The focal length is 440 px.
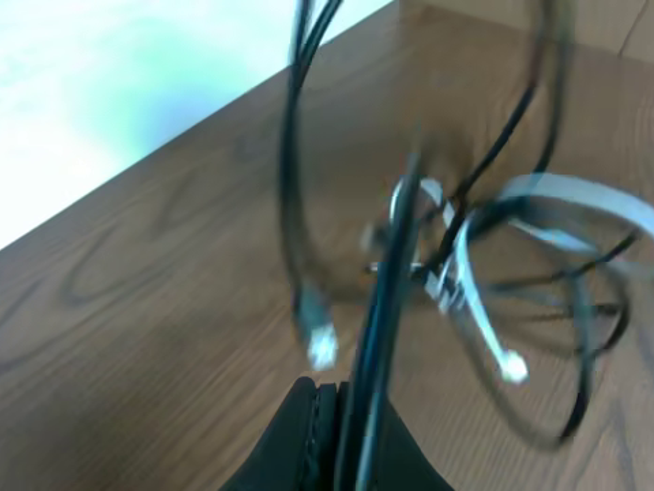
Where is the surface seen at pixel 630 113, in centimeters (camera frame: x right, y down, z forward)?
(41.9, -18.2, 59.7)

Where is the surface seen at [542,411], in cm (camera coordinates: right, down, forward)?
(16.3, 12.5, 32.8)

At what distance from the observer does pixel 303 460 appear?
68 millimetres

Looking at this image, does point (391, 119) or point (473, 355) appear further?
point (391, 119)

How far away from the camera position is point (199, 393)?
1.112 ft

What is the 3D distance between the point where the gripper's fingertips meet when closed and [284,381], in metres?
0.263

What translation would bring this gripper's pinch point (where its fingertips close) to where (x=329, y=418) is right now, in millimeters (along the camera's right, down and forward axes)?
(-1, -3, -16)

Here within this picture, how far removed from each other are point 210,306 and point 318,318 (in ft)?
0.313

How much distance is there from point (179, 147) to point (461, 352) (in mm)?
397

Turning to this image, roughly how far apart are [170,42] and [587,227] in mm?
490

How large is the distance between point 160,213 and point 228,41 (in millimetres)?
243

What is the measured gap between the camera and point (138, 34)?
452 mm

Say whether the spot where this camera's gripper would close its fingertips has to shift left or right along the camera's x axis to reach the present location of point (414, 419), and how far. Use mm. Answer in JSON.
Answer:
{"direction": "right", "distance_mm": 64}

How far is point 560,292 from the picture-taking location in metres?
0.401

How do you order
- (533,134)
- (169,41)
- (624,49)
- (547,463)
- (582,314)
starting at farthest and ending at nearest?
(624,49) > (533,134) > (169,41) > (582,314) > (547,463)

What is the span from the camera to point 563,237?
444 mm

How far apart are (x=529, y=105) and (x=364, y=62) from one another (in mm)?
254

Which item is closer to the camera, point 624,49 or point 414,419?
point 414,419

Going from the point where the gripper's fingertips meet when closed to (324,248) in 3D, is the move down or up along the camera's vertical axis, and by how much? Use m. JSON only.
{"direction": "up", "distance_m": 0.030}

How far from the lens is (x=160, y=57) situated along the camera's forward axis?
0.486 m

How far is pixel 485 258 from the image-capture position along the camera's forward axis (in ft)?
1.401

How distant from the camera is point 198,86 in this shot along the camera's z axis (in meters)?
0.546

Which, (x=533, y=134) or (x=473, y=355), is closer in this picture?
(x=473, y=355)

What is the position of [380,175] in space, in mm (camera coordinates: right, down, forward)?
(62, -81, 510)

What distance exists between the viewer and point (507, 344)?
1.201ft

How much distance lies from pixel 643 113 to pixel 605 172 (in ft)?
0.548

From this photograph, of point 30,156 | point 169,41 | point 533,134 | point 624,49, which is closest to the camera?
point 30,156
